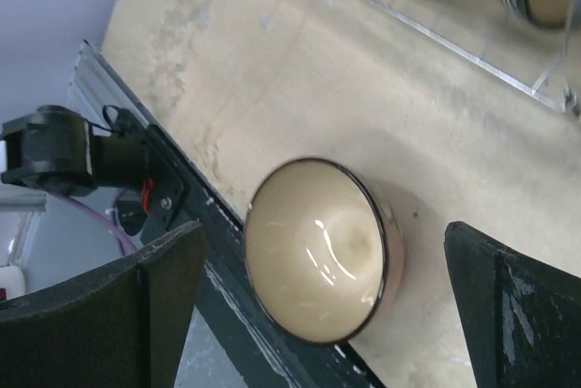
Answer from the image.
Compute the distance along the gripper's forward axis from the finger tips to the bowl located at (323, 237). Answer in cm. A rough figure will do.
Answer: Around 10 cm forward.
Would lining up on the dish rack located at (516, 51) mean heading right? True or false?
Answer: true
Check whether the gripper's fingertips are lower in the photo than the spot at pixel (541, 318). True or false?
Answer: False.
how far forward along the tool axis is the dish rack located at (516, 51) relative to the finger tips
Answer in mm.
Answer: Around 153 mm to go.
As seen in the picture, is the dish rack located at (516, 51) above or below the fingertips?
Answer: In the picture, the dish rack located at (516, 51) is above the fingertips.
